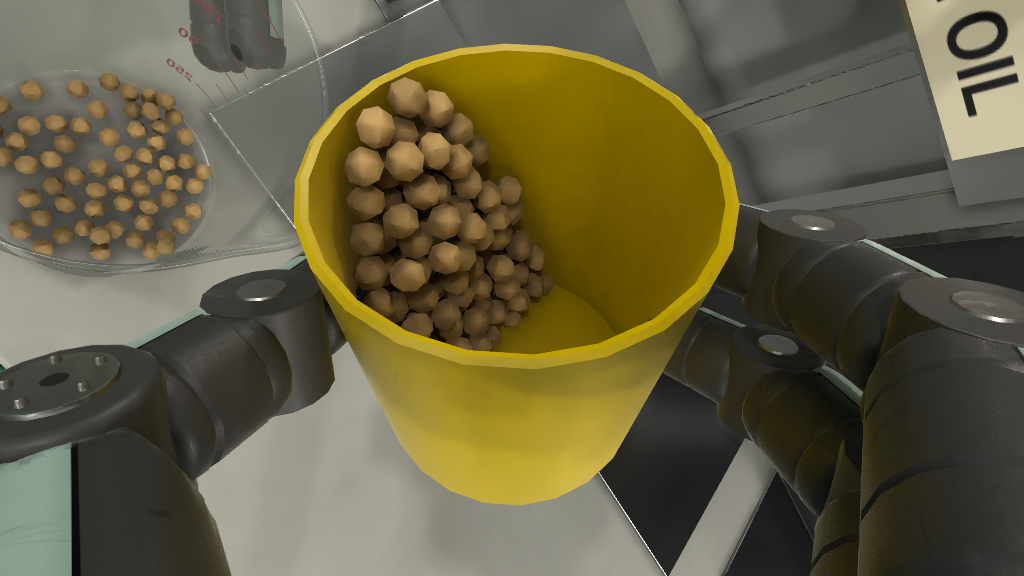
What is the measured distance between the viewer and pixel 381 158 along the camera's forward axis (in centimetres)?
12.9

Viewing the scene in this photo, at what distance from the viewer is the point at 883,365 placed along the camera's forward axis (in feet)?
0.272

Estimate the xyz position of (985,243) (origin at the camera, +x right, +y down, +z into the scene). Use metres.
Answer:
(0.325, -0.031, 0.395)

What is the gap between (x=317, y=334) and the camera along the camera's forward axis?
0.403 ft

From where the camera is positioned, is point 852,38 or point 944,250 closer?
point 944,250

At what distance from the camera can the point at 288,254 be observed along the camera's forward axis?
12.92 inches

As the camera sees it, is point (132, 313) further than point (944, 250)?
No

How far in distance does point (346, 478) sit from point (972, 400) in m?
0.330

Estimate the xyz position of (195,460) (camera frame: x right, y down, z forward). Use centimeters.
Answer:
(-5.4, 2.9, 9.7)

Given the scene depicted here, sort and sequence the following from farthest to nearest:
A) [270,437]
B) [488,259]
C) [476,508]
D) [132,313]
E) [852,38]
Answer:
1. [852,38]
2. [476,508]
3. [270,437]
4. [132,313]
5. [488,259]

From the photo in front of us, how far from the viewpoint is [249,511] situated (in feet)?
1.009

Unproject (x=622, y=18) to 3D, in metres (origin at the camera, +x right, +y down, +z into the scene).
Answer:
(0.099, -0.243, 0.517)

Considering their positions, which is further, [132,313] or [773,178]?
[773,178]

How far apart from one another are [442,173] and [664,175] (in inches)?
2.14

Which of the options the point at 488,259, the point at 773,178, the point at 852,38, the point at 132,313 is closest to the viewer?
the point at 488,259

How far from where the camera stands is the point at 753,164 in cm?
63.4

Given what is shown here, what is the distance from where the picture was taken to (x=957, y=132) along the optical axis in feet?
0.674

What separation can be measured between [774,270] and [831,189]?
0.559 meters

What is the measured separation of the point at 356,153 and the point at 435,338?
0.061 m

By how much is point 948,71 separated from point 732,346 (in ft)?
0.472

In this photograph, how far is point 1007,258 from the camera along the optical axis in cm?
37.3

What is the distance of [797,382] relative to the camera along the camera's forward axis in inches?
4.80

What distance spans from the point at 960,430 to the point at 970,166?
20.1 cm
